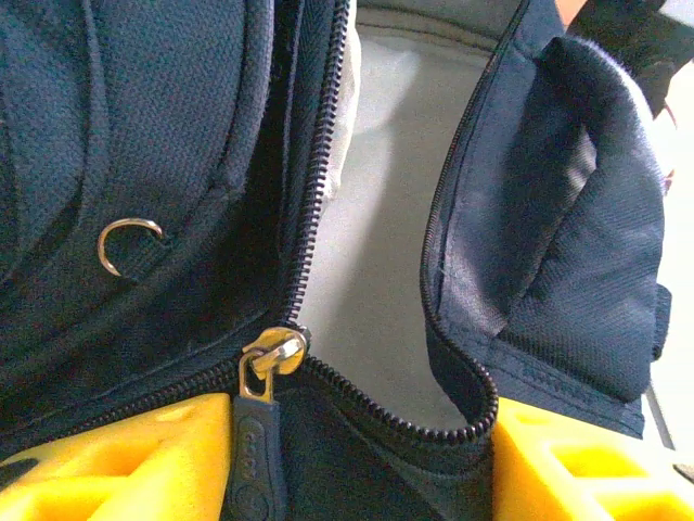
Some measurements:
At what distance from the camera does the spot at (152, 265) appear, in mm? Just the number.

94

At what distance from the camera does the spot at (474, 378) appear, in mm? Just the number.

91

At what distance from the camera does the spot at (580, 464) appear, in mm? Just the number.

72

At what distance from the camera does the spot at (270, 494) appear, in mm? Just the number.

86

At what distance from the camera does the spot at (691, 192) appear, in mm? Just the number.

435

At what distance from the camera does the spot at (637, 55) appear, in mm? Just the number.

296

